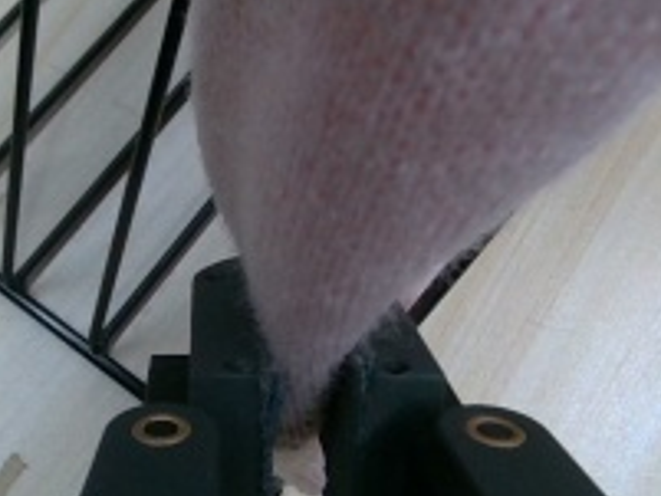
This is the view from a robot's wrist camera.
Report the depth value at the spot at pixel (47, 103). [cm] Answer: 22 cm.
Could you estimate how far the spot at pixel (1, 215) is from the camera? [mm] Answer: 210 mm.
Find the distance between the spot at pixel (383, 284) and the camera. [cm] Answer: 8 cm.
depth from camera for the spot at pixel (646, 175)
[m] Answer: 0.24 m.
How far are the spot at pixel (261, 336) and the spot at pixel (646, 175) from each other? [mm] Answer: 190 mm.
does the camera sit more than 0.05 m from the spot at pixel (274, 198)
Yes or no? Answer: Yes.
